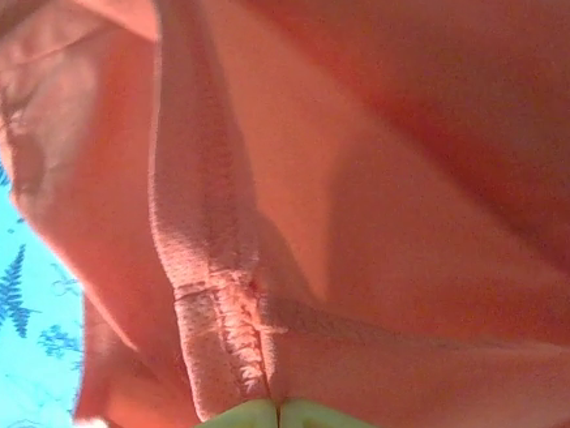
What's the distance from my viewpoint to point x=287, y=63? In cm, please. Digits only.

23.6

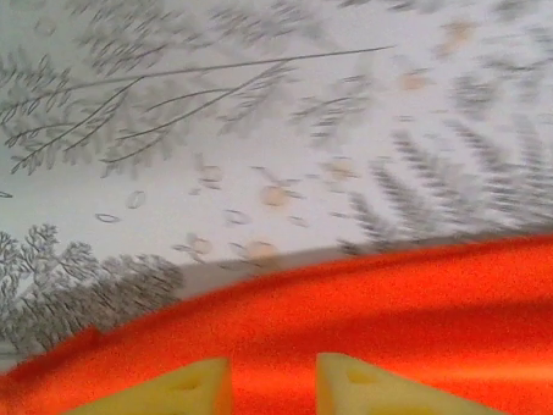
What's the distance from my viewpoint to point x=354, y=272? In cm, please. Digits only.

19.0

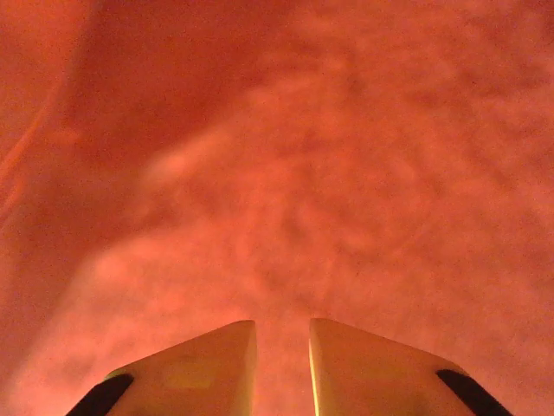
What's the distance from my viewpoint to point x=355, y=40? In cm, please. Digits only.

17.2

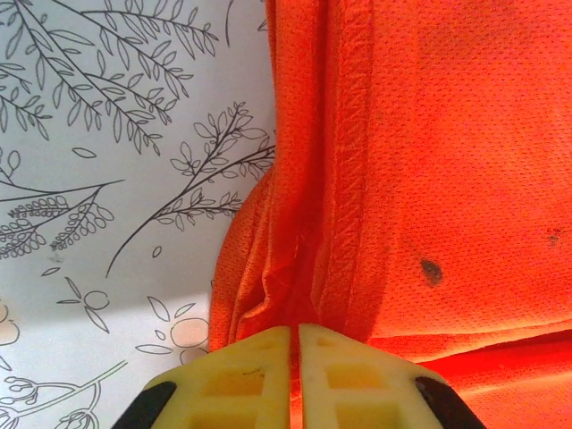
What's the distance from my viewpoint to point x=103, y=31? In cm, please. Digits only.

8.8

